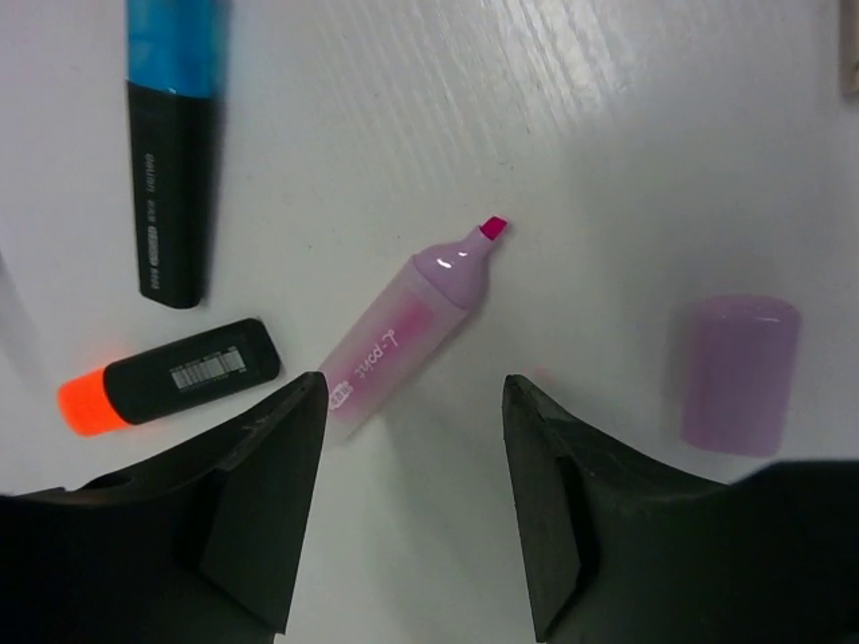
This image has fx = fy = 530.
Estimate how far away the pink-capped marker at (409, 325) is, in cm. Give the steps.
Physical span ≈ 2.3 cm
Endpoints: (379, 296), (434, 349)
Span in the image = √((434 − 379)² + (349 − 296)²) = 76 px
Depth = focal length × physical span / span in the image = 530 × 2.3 / 76 = 16.0 cm
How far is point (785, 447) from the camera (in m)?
0.146
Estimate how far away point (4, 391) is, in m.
0.251
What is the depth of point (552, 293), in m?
0.152
